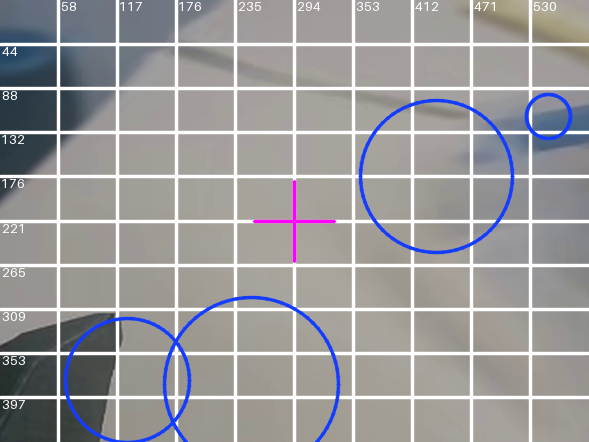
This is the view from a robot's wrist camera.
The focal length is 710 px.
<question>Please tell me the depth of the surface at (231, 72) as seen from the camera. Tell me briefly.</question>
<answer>I'd estimate 43.1 centimeters.</answer>
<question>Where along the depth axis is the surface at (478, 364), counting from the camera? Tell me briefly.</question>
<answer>I'd estimate 23.9 centimeters.</answer>
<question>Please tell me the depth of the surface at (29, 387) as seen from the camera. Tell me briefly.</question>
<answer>The depth is 7.1 centimeters.</answer>
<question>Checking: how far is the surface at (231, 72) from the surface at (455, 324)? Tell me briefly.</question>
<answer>About 23.7 centimeters, straight-line.</answer>
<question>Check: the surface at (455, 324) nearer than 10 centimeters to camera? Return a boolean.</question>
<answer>false</answer>
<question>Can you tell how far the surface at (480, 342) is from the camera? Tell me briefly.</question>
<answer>Depth: 24.8 centimeters.</answer>
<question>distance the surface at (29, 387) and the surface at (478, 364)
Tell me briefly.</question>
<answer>Roughly 19.4 centimeters in a straight line.</answer>
